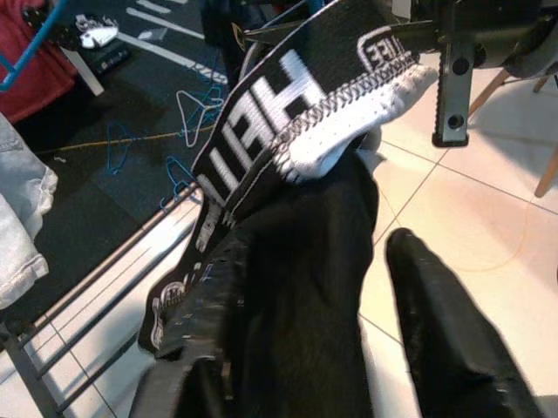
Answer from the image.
point x=119, y=391 camera distance (inches): 30.7
distance camera to point x=356, y=225 (inches): 4.0
Euclidean distance point x=457, y=66 to point x=119, y=391 (inches): 35.1
point x=304, y=334 depth value (inches): 3.5
